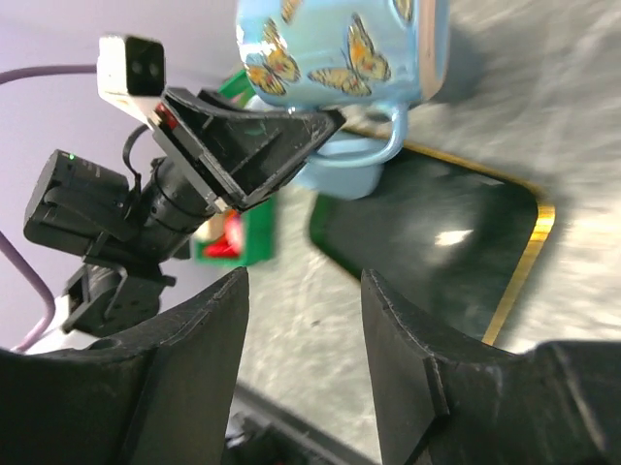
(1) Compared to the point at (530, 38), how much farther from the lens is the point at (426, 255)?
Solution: about 0.074 m
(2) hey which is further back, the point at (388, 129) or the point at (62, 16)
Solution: the point at (62, 16)
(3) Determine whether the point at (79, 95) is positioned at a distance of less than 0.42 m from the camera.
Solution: no
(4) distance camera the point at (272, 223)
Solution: about 0.701 m
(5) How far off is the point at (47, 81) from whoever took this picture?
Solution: about 0.735 m
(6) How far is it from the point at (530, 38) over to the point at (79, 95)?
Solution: about 0.803 m
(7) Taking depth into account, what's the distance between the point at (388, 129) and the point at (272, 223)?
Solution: about 0.298 m
